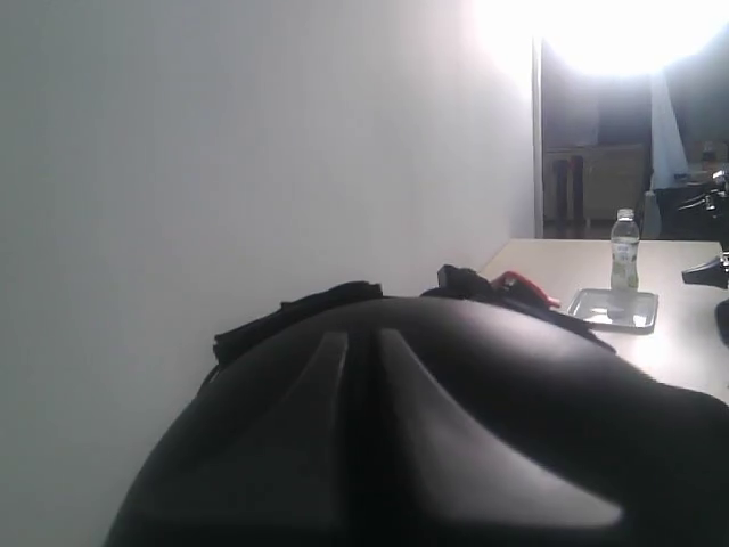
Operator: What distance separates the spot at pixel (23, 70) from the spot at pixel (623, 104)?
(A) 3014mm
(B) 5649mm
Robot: (A) 3014mm
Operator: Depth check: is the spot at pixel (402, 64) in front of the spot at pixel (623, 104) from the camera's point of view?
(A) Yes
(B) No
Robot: (A) Yes
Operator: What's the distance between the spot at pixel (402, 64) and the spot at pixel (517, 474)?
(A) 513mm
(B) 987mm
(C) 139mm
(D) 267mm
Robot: (B) 987mm
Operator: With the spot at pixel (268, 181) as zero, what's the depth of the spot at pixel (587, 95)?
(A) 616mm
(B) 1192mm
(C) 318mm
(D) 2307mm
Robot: (D) 2307mm
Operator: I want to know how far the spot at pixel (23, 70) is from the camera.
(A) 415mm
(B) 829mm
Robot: (A) 415mm
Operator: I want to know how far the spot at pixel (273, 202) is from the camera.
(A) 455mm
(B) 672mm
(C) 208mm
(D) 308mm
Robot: (B) 672mm
